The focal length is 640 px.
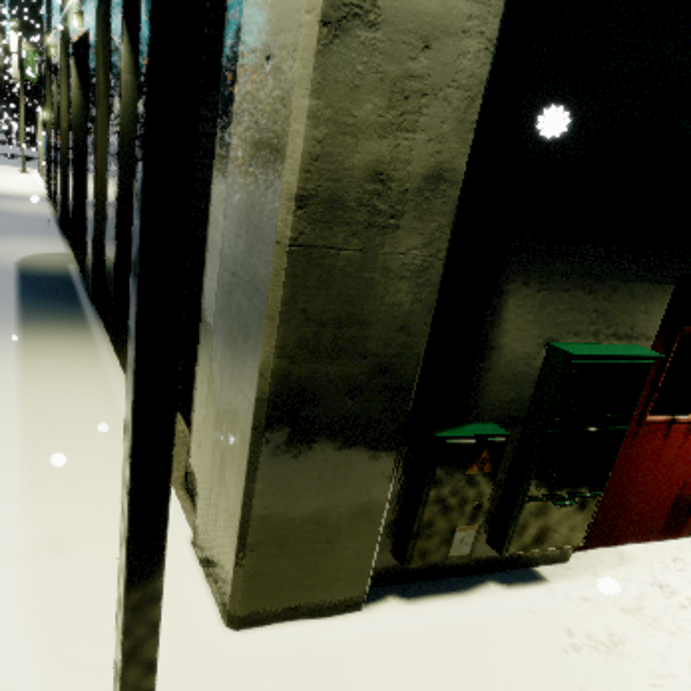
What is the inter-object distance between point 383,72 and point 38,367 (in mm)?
5971

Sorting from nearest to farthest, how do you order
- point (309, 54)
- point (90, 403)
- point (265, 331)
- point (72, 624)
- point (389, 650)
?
point (309, 54)
point (265, 331)
point (72, 624)
point (389, 650)
point (90, 403)

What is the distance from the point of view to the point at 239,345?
11.8 ft

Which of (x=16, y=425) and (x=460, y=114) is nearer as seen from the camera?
(x=460, y=114)

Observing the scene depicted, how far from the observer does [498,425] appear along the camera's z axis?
176 inches

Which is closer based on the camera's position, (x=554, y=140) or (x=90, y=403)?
(x=554, y=140)

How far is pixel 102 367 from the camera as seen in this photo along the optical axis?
304 inches

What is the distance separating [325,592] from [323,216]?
2.36 meters

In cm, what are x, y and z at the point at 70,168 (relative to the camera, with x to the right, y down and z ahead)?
(-717, -451, 1631)

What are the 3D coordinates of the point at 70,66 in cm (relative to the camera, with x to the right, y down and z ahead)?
(-683, -676, 1581)

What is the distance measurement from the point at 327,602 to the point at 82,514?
6.77 feet

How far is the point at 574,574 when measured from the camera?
17.0ft

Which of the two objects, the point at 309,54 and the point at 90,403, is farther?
the point at 90,403

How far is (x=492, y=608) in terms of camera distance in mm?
4531

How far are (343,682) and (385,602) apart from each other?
2.81 feet

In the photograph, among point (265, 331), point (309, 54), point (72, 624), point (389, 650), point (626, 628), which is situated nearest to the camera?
point (309, 54)

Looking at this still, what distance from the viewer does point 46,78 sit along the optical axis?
22.8 meters

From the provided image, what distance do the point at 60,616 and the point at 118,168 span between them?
7.08 meters

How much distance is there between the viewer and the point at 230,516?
373cm

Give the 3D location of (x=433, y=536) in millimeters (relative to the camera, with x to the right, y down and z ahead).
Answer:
(567, 1304, 4271)

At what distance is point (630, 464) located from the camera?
5.43 m

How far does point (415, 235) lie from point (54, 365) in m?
5.74

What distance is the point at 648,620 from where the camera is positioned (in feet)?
15.7
